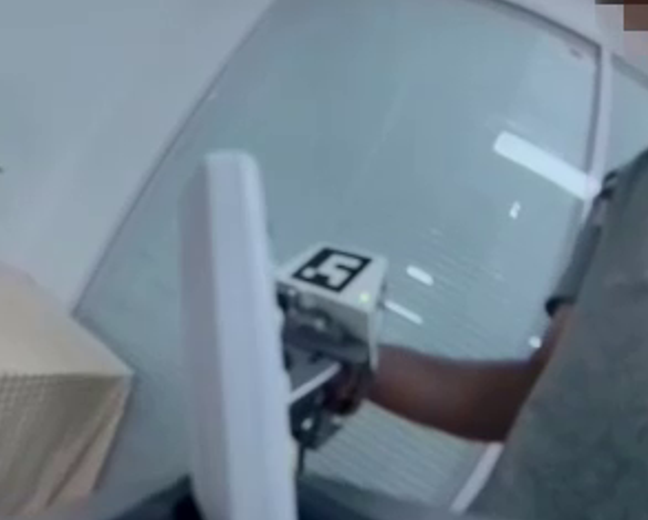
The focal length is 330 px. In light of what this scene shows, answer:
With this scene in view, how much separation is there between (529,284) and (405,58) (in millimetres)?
698

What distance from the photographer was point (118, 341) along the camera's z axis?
726mm

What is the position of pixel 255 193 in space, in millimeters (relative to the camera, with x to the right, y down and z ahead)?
(-19, -20, 96)

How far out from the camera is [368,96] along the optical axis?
0.91 meters

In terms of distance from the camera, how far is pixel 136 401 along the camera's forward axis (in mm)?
682

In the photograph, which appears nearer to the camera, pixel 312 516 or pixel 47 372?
pixel 312 516

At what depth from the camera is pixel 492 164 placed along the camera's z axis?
2.762 feet

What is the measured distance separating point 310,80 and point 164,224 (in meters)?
0.58

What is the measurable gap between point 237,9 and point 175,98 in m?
0.40

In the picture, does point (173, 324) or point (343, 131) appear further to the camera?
point (343, 131)

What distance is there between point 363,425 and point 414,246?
40.9 cm

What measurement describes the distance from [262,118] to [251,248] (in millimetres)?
917

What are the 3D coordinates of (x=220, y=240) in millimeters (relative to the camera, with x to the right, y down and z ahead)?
(-27, -6, 87)

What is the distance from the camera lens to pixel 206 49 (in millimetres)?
966

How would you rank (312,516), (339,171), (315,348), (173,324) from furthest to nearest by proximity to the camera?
(339,171)
(173,324)
(315,348)
(312,516)

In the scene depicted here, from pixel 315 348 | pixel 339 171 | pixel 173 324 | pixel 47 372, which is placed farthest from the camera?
pixel 339 171

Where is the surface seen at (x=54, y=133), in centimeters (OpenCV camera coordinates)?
(-71.1, -38.4, 71.4)

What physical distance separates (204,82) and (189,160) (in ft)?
0.97

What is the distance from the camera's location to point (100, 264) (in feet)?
2.59

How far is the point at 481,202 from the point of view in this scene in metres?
0.81

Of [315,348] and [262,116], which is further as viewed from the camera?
[262,116]

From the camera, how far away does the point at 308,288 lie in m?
0.25

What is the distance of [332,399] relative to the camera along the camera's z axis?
0.24 m
